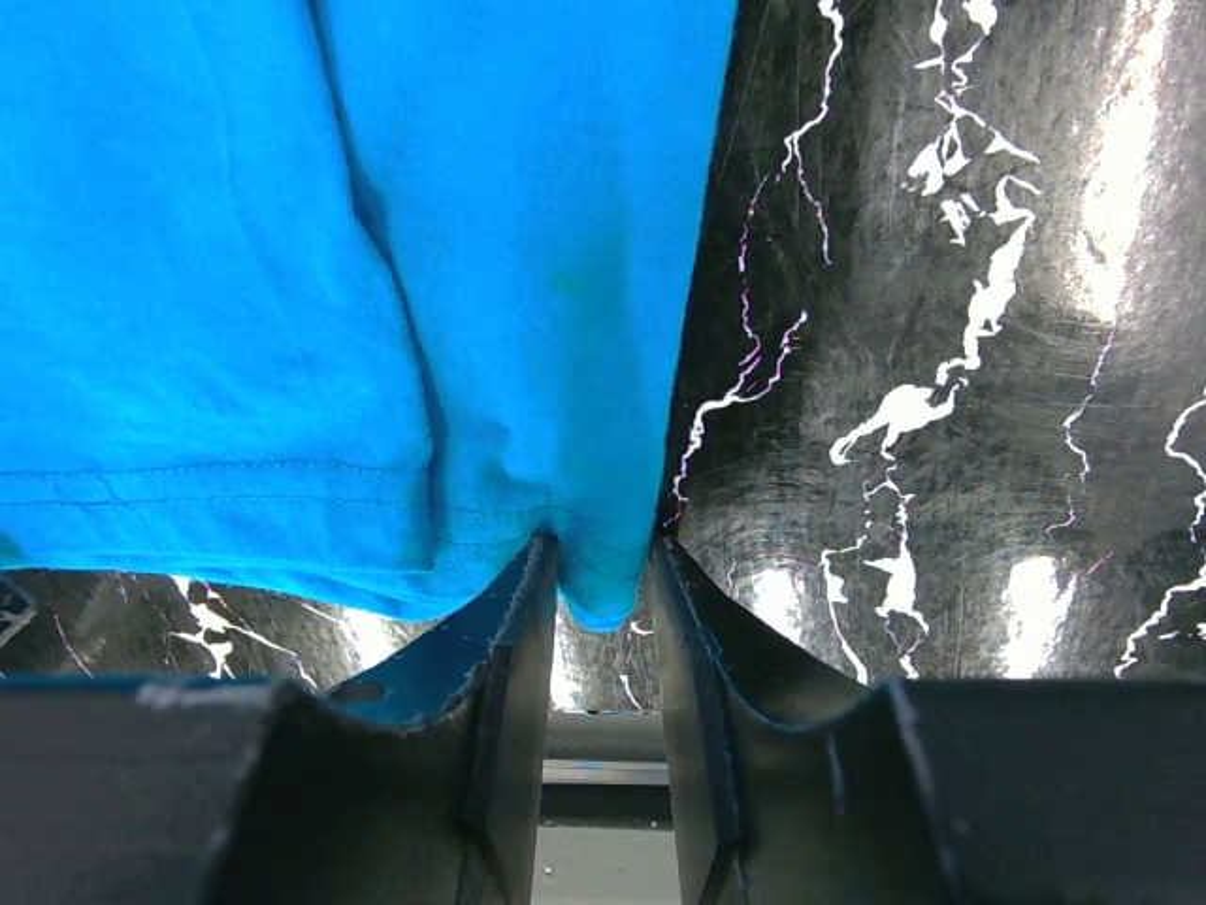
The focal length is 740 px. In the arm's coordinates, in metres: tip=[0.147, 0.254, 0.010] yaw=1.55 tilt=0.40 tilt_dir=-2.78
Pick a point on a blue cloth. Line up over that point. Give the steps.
Blue cloth: pixel (345, 263)
Spot straight below the gripper: (601, 556)
Gap right in the picture ≈ -0.039 m
Gap up in the picture ≈ 0.060 m
Picture right, in the arm's axes = (cos(yaw), sin(yaw)) = (cos(1.55), sin(1.55)) = (0.021, 1.000)
Picture up, in the arm's axes = (-sin(yaw), cos(yaw)) = (-1.000, 0.021)
Move = gap right × picture right + gap up × picture up = -0.039 × (0.021, 1.000) + 0.060 × (-1.000, 0.021) = (-0.061, -0.038) m
Goal = tip + move = (0.147, 0.254) + (-0.061, -0.038) = (0.086, 0.216) m
Distance to move = √((-0.061)² + (-0.038)²) = 0.072 m
Already lined up (within 0.02 m)? 0.072 ≥ 0.02, so no
